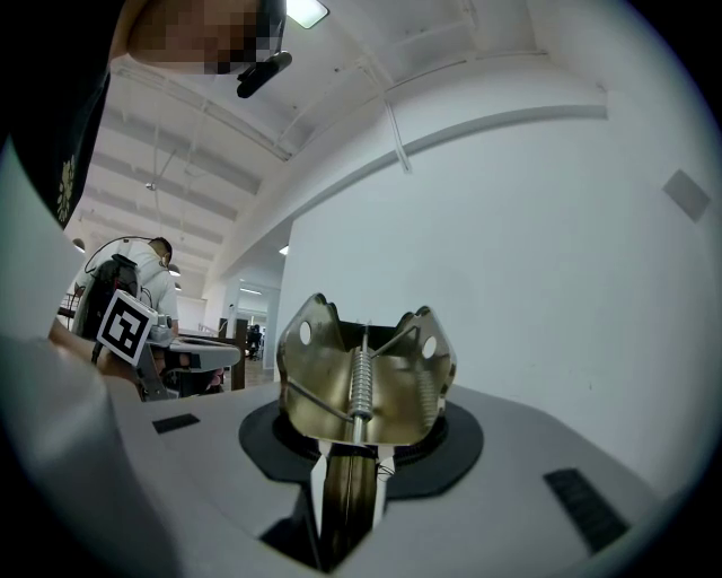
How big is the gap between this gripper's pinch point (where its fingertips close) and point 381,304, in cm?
58.8

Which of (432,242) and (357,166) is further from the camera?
(357,166)

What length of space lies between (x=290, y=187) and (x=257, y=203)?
4.681 feet

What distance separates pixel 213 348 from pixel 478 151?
1.06 m

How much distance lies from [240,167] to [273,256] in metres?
2.25

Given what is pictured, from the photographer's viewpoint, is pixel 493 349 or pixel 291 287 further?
pixel 291 287

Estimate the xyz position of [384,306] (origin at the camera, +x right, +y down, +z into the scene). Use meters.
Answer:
(0.089, 0.071, 0.679)

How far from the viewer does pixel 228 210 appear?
3.60 meters

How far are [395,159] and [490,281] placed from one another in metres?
0.82

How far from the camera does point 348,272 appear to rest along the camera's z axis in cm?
84.5

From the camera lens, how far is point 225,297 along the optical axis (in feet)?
13.04

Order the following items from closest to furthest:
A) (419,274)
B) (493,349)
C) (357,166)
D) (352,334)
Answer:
(352,334) < (493,349) < (419,274) < (357,166)

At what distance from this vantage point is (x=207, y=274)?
5.27 meters

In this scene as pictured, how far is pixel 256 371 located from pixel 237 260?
3.40 meters

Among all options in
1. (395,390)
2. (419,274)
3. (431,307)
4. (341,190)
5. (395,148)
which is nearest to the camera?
(395,390)

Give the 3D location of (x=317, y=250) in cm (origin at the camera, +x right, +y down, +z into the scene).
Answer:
(-28.6, -25.0, 105.7)

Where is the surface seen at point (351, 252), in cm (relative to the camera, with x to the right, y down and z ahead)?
(-5.6, -19.0, 86.6)

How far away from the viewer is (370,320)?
70.1 cm

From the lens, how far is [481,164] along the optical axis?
1.755 ft

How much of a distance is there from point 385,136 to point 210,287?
7034 mm

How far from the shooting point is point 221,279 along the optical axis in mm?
3740

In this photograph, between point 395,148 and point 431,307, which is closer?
point 431,307

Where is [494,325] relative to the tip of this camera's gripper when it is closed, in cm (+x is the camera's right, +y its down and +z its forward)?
(40.4, 5.7, 32.2)

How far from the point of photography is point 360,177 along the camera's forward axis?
971 mm

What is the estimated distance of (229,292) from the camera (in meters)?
4.13

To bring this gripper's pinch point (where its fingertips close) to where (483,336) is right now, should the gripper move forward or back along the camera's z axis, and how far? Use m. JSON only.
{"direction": "forward", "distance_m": 0.335}

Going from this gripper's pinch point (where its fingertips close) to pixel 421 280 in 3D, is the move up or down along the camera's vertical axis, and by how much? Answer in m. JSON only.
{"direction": "up", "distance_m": 0.084}
